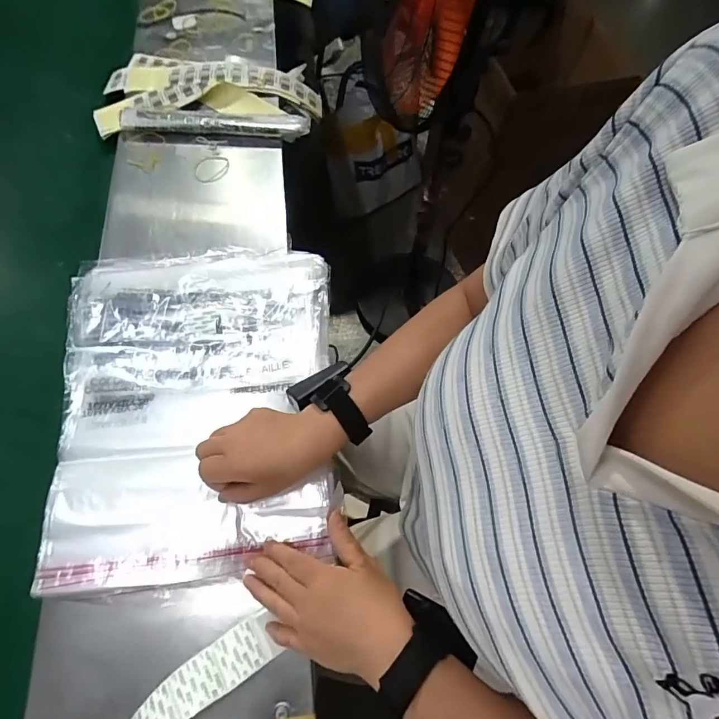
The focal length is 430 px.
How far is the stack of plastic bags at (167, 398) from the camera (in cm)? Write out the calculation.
Edges: (180, 257), (180, 584)
Physical size ~ 35.2 cm
Apparent size = 584 - 257 = 327 px
Depth = focal length * physical size / apparent size = 430 * 35.2 / 327 = 46.3 cm
